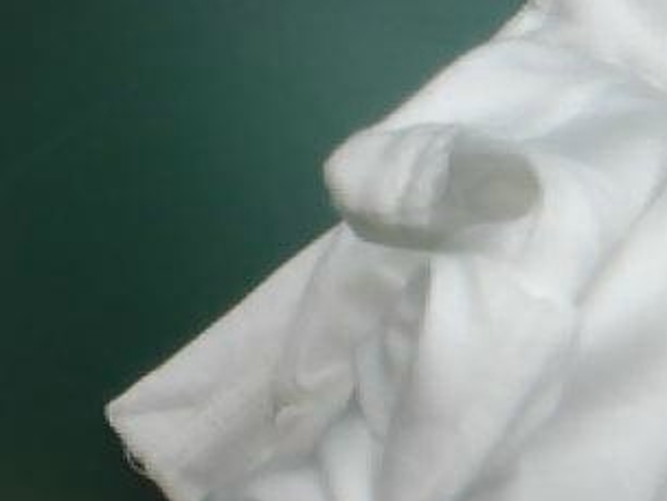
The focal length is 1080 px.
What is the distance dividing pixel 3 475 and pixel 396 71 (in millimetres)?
146

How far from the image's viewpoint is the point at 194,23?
0.974ft

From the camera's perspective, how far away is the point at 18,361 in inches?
11.14

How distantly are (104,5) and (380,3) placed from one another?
7.5 cm

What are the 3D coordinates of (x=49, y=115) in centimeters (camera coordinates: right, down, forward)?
(-7.5, -3.6, 29.5)

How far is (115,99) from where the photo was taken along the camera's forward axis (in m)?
0.294

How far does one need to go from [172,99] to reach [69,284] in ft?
0.184

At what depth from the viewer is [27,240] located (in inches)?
11.35

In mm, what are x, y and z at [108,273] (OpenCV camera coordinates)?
(-58, 6, 285)

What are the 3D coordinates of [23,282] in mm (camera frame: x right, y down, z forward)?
(-81, 8, 286)

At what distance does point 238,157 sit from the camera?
289mm

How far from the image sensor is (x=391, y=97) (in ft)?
0.946

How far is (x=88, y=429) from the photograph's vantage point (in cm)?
27.9

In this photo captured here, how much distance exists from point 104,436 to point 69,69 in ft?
0.323

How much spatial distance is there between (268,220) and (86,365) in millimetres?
60

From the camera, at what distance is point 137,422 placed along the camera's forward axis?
0.877ft

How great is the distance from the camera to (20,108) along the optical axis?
0.295 metres
